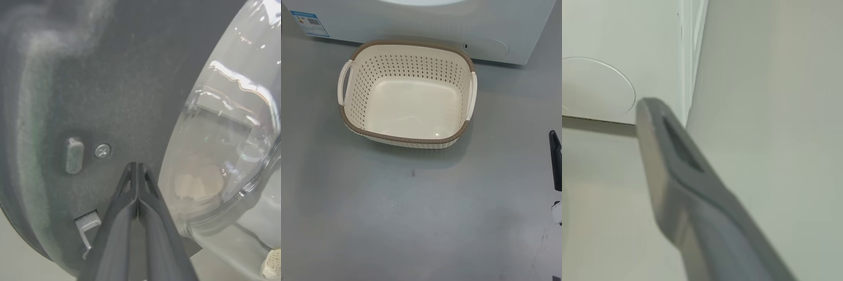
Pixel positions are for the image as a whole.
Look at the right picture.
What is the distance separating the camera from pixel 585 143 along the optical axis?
581mm

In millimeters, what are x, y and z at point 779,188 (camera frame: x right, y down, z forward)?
(78, 51, 557)

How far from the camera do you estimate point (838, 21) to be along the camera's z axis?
74.9 centimetres

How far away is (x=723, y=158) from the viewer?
578 millimetres

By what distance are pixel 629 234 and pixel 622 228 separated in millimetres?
10

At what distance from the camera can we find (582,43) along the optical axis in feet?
1.517

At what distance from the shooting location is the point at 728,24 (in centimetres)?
74.5

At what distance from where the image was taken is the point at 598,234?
19.72 inches

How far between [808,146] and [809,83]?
0.108 meters

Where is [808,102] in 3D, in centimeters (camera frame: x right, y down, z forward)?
(12.5, -5.0, 64.4)

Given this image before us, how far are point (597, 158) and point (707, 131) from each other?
0.142 meters

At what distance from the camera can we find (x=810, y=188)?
56.0 centimetres

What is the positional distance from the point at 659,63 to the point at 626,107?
82 millimetres

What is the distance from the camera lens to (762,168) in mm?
572

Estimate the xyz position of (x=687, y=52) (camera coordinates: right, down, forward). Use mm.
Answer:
(-15, -94, 498)

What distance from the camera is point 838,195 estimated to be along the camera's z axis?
555 mm
